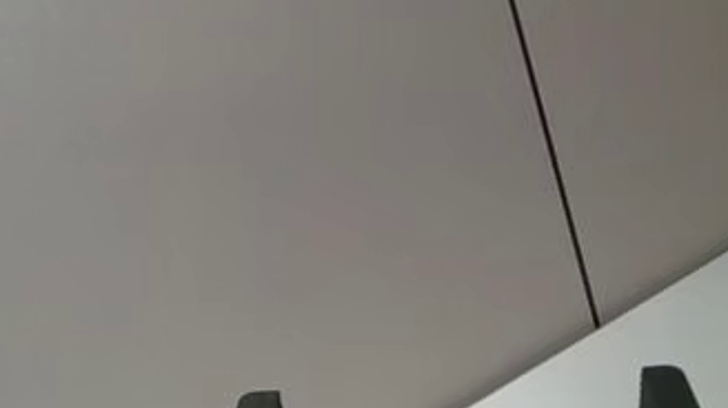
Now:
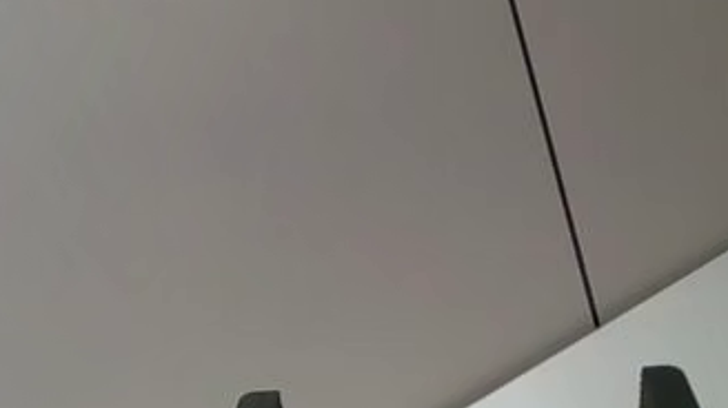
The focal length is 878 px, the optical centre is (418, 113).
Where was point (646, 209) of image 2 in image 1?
[647, 209]
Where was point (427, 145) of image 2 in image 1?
[427, 145]
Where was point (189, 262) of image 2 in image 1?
[190, 262]
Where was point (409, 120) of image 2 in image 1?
[410, 120]
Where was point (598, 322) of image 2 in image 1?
[598, 322]
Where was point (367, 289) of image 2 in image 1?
[368, 289]
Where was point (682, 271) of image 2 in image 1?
[683, 272]
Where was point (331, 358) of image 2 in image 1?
[332, 358]
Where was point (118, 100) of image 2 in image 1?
[119, 100]
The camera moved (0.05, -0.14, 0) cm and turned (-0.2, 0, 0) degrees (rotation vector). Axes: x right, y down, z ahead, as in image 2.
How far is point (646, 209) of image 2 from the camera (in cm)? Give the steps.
Same point in image 1: (647, 209)
Lens distortion: small
Corrected for the turn = (647, 209) rotated by (0.2, 0, 0) degrees = (647, 206)
Parallax in y = 206 − 209 = -3 px, too small to triangulate
Depth by eye ≈ 61.9 cm
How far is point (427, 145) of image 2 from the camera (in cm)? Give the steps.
Same point in image 1: (427, 145)
Lens distortion: small
Corrected for the turn = (427, 145) rotated by (0.2, 0, 0) degrees = (427, 142)
Parallax in y = 142 − 145 = -3 px, too small to triangulate
Depth by eye ≈ 53.4 cm
